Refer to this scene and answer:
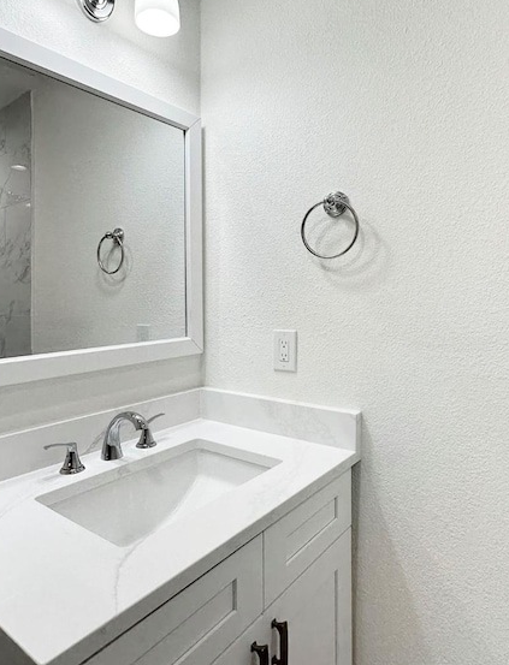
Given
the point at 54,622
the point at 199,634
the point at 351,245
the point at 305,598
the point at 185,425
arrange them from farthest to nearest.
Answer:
the point at 185,425 > the point at 351,245 > the point at 305,598 > the point at 199,634 > the point at 54,622

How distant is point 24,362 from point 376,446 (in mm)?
875

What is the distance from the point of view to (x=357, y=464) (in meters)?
1.21

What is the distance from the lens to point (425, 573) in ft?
3.61

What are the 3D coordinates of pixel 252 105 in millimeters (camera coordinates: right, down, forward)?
(-1, -678, 1419)

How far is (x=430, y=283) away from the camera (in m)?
1.09

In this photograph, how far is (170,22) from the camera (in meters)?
1.26

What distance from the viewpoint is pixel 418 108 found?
111 cm

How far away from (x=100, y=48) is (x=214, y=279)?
676 mm

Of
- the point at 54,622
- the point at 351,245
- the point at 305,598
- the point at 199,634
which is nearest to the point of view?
the point at 54,622

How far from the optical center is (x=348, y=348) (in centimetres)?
123

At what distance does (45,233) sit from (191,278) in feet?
1.53

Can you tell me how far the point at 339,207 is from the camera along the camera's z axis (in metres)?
1.21

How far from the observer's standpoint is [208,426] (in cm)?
145

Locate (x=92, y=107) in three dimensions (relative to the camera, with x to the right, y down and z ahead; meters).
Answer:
(-0.41, -0.58, 1.26)

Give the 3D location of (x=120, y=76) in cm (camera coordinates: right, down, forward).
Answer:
(-36, -69, 132)

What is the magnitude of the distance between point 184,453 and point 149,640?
0.65 m

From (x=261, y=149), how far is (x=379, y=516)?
3.57 ft

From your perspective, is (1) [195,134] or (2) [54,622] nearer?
(2) [54,622]

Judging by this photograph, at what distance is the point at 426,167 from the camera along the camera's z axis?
3.60 feet

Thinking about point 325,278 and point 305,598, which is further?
point 325,278

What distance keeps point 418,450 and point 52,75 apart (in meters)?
1.26
